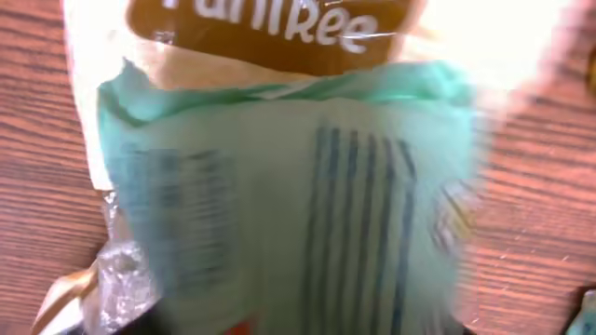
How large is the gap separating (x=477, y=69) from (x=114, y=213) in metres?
0.161

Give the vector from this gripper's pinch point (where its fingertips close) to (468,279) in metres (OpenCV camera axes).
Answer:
(0.082, 0.019, 0.047)

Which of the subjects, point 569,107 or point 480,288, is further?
point 480,288

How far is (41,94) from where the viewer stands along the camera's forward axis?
0.121m

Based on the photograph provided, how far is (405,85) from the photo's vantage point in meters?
0.117

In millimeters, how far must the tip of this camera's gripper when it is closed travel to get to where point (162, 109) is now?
81

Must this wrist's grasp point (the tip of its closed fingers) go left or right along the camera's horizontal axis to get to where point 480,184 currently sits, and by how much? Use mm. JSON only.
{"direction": "right", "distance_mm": 78}

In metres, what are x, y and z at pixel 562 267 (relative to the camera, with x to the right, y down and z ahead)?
(0.123, 0.046, 0.140)

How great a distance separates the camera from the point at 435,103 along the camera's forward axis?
0.386 feet

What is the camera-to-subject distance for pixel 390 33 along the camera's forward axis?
0.111 metres

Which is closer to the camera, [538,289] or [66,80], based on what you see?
[66,80]

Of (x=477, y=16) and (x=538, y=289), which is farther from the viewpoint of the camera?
(x=538, y=289)

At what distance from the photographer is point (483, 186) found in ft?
0.422

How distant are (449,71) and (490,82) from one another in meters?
0.017

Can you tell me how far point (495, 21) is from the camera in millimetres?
110

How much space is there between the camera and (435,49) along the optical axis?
112mm

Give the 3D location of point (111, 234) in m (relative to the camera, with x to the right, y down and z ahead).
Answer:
(-0.084, 0.030, 0.134)

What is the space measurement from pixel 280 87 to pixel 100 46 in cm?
7.1

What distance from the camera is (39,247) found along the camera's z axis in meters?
0.142

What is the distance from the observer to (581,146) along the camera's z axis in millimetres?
123

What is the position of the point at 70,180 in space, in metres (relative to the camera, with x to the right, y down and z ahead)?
(-0.100, 0.006, 0.132)

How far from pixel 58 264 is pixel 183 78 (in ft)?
0.364

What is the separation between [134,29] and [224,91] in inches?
1.60

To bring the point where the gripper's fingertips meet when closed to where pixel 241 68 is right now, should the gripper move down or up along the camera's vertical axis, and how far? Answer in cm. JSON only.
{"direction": "up", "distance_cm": 7.3}
